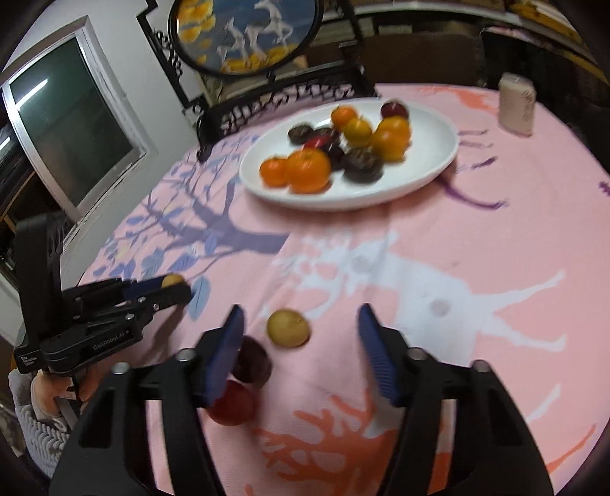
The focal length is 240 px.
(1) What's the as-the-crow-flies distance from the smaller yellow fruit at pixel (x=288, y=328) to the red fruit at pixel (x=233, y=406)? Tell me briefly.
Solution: My estimate is 0.058 metres.
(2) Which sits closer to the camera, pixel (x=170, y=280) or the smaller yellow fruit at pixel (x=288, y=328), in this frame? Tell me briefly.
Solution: The smaller yellow fruit at pixel (x=288, y=328) is closest.
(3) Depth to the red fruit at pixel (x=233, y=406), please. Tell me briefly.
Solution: Maybe 0.104 metres.
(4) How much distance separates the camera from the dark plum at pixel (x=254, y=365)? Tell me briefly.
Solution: Estimated at 0.122 metres.
